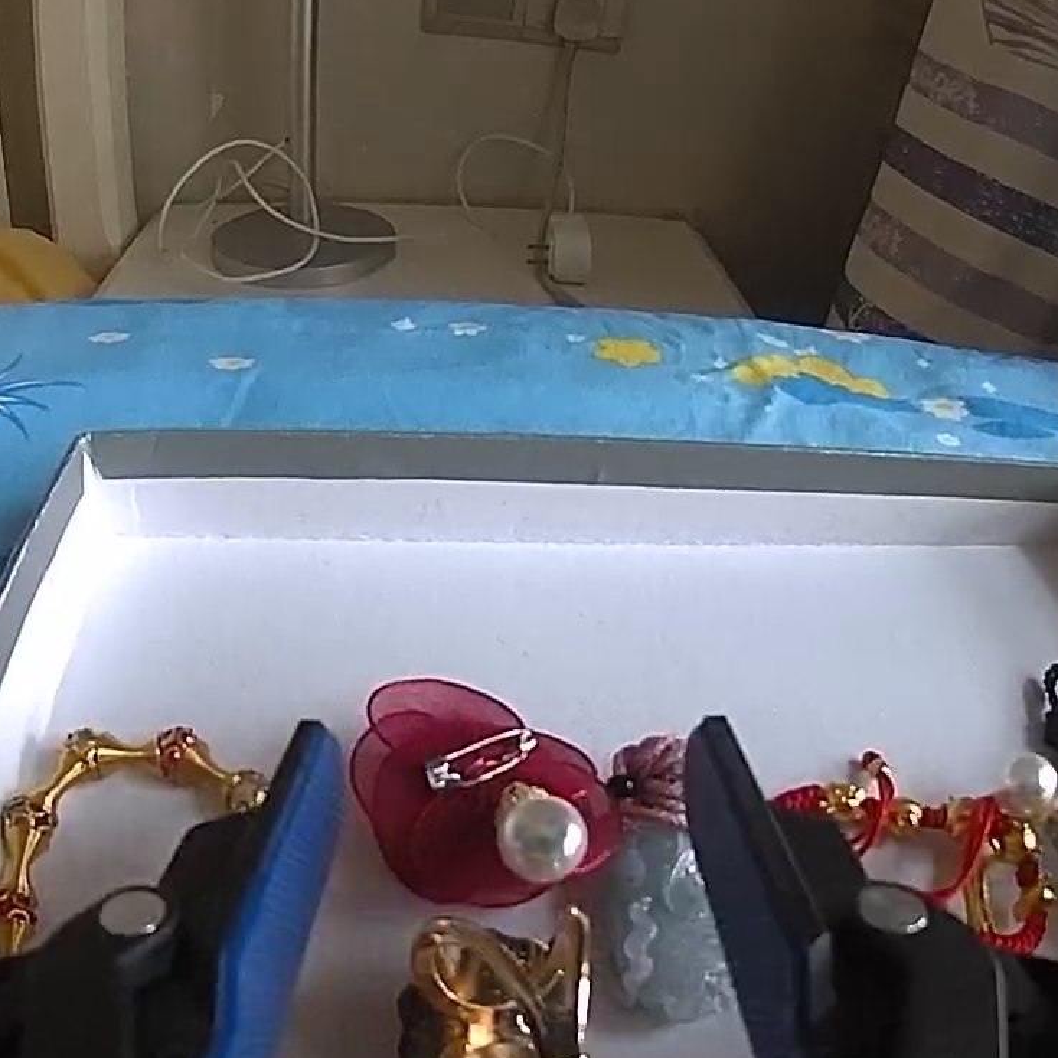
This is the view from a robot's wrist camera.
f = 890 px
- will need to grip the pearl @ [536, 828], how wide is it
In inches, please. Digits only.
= 0.6
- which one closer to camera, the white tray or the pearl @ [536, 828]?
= pearl
